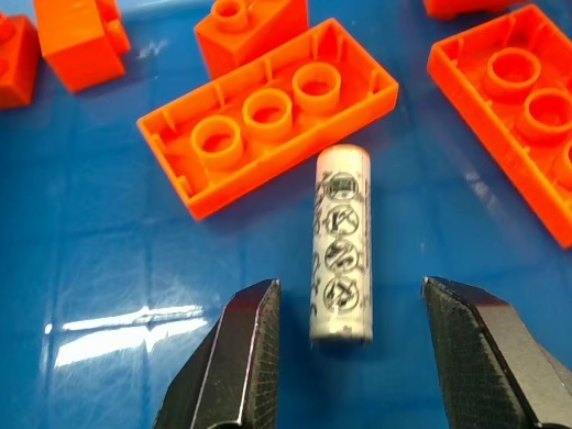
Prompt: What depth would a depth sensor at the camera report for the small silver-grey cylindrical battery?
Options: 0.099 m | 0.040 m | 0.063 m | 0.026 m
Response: 0.099 m

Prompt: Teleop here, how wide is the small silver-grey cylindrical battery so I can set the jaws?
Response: 0.014 m

